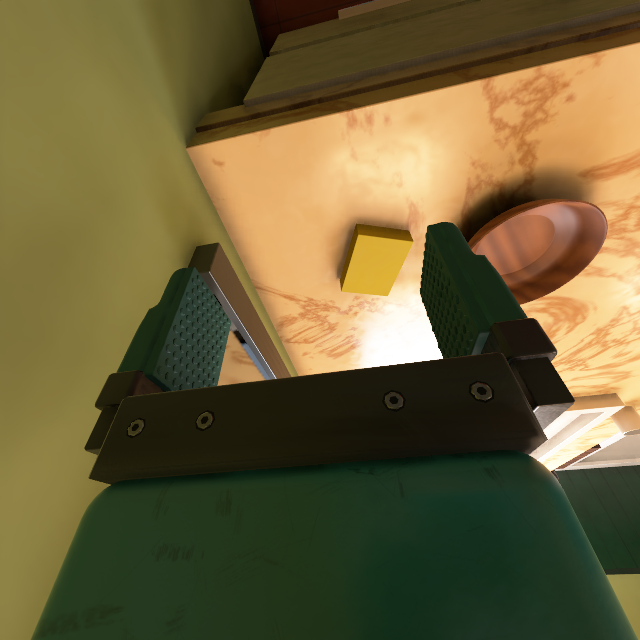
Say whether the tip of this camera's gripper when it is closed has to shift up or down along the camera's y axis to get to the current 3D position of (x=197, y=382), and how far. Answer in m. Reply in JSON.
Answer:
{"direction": "down", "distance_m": 0.042}

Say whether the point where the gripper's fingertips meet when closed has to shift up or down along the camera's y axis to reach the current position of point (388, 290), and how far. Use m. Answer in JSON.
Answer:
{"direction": "up", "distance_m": 0.030}

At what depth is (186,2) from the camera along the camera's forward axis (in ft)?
1.266

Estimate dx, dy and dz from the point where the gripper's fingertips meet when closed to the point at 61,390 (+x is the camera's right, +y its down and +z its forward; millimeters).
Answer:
(-138, 56, 27)

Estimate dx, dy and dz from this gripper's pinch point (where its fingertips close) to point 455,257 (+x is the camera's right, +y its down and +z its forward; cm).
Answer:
(4.7, -0.3, -3.5)

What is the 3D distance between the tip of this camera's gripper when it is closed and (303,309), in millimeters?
411

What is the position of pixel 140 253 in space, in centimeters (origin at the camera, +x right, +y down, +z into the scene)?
(-14.5, -5.4, 23.3)

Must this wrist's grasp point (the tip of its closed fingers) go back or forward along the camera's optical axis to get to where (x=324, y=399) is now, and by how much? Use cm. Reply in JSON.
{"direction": "back", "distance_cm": 6.5}

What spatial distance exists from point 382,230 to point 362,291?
4.09 inches

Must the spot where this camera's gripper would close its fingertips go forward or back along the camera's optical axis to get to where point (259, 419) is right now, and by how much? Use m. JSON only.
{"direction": "back", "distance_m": 0.065}

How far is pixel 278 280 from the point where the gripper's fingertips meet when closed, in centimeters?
36.3

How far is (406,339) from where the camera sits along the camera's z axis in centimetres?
62.2

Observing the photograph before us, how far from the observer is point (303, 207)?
0.387m

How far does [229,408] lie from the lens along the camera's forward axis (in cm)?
6.8

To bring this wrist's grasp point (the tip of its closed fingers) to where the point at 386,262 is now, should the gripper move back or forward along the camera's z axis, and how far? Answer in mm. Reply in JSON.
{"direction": "forward", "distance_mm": 295}

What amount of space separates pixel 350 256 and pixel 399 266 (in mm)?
76

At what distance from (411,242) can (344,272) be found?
0.356ft

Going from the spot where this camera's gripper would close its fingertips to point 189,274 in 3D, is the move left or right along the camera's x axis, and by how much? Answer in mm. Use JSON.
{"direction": "left", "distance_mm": 51}

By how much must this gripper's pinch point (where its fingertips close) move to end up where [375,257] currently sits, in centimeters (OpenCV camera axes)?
(8.3, -7.3, 28.8)

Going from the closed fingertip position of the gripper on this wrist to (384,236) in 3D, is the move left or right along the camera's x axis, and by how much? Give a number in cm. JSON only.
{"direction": "right", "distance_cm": 9.1}
